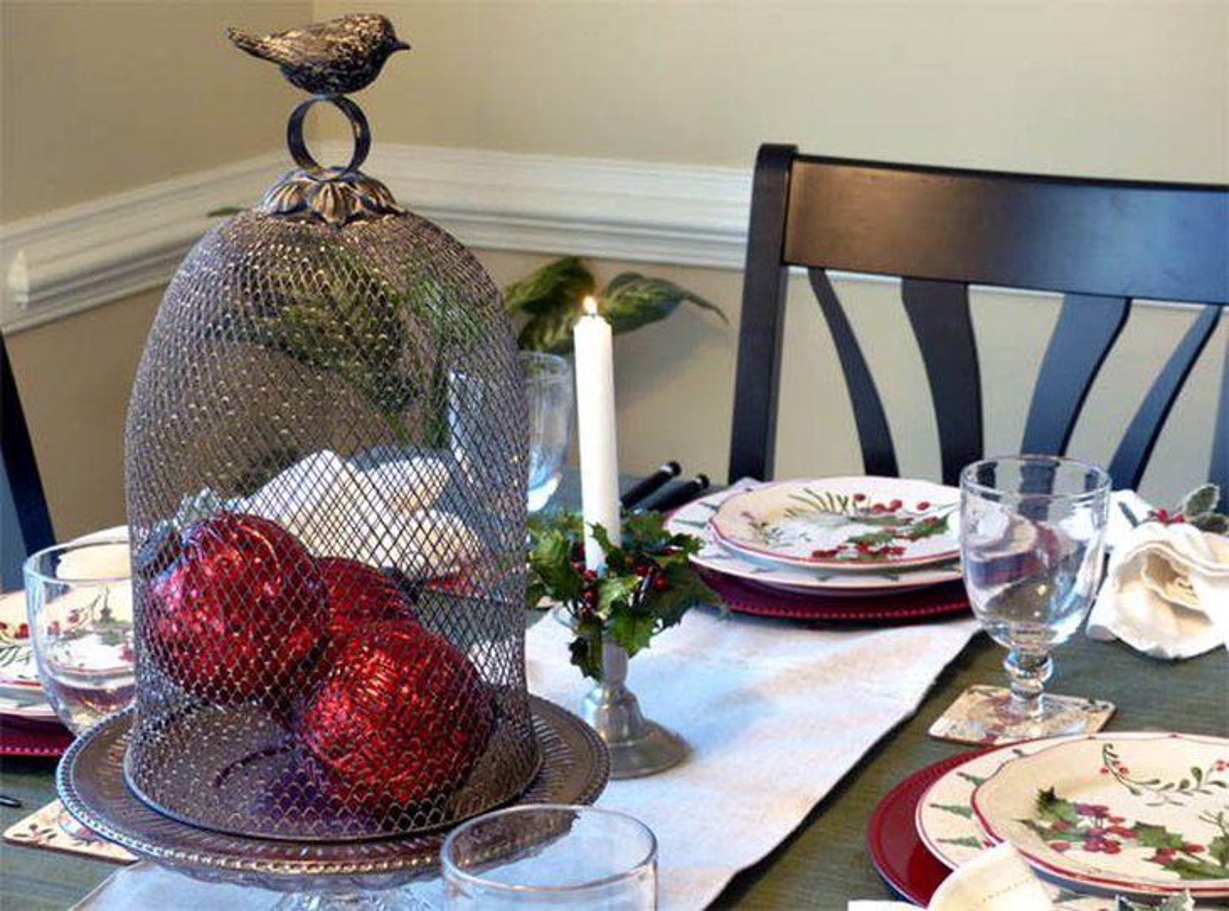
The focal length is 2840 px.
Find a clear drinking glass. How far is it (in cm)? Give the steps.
Position in the image: (1031, 576)
Opposite edges: (1027, 738), (1034, 458)
Span in pixels = √((1034 − 1027)² + (738 − 458)²) = 280 px
True span ≈ 18.5 cm
Distance from the camera = focal length × true span / span in pixels = 2840 × 18.5 / 280 = 187.6 cm
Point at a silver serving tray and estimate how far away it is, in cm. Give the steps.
Position in the image: (288, 857)
Opposite edges: (81, 822), (596, 797)
Span in pixels = √((596 − 81)² + (822 − 797)²) = 516 px
True span ≈ 27.4 cm
Distance from the camera = focal length × true span / span in pixels = 2840 × 27.4 / 516 = 150.8 cm
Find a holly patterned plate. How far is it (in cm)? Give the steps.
Position in the image: (793, 575)
Opposite edges: (665, 524), (958, 578)
Span in pixels = √((958 − 665)² + (578 − 524)²) = 298 px
True span ≈ 22.0 cm
Distance from the camera = focal length × true span / span in pixels = 2840 × 22.0 / 298 = 209.7 cm
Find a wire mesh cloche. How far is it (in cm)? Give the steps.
Position in the image: (327, 526)
Opposite edges: (327, 836), (334, 101)
Span in pixels = √((334 − 327)² + (836 − 101)²) = 735 px
True span ≈ 40.8 cm
Distance from the camera = focal length × true span / span in pixels = 2840 × 40.8 / 735 = 157.6 cm
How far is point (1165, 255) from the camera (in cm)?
247.2
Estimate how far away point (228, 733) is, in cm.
160.0
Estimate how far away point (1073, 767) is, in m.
1.76
